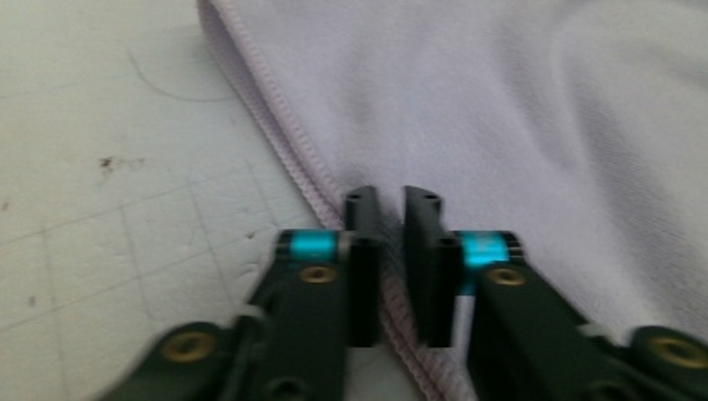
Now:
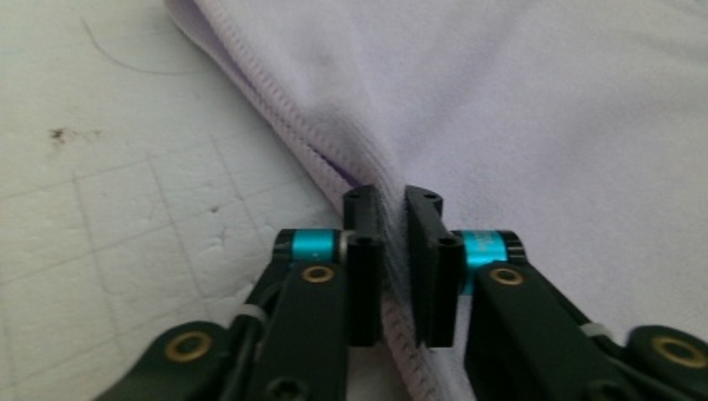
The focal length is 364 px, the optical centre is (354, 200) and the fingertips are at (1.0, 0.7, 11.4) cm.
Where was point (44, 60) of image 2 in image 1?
[94, 92]
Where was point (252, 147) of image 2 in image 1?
[286, 172]
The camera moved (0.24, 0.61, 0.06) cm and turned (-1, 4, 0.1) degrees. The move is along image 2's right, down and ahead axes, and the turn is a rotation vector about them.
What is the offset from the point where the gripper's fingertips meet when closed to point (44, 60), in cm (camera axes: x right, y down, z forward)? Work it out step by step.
In image 1: (94, 92)
Lens distortion: small
With the camera's turn undone = (94, 92) rotated by (1, -4, -0.1) degrees = (52, 79)
Disparity in y = 79 - 60 = 19 px
Pixels from centre = 79 - 200 = -121 px
Depth = (focal length · move down - pixels from centre · move ahead) / disparity = (364 · 0.61 - (-121) · 0.06) / 19 = (222.04 - (-7.26)) / 19 = 229.3 / 19 = 12.1 cm
Right of the camera = (x - centre x) · depth / focal length = (44 - 354) · 12.1 / 364 = -10.3 cm
Down from the camera = (y - centre y) · depth / focal length = (60 - 200) · 12.1 / 364 = -4.7 cm
From the fingertips = (right, down, depth) - fingertips = (-10.3, -4.7, 12.1) - (1.0, 0.7, 11.4) = (-11.3, -5.4, 0.7) cm
Is that point where the fingertips would close? no
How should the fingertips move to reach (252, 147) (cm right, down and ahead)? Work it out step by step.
In image 1: (286, 172)
Lens distortion: small
With the camera's turn undone = (286, 172) rotated by (1, -4, -0.1) degrees = (259, 165)
Disparity in y = 165 - 147 = 18 px
Pixels from centre = 165 - 200 = -35 px
Depth = (focal length · move down - pixels from centre · move ahead) / disparity = (364 · 0.61 - (-35) · 0.06) / 18 = (222.04 - (-2.1)) / 18 = 224.14 / 18 = 12.5 cm
Right of the camera = (x - centre x) · depth / focal length = (252 - 354) · 12.5 / 364 = -3.5 cm
Down from the camera = (y - centre y) · depth / focal length = (147 - 200) · 12.5 / 364 = -1.8 cm
From the fingertips = (right, down, depth) - fingertips = (-3.5, -1.8, 12.5) - (1.0, 0.7, 11.4) = (-4.5, -2.5, 1.1) cm
Is that point where the fingertips would close? no
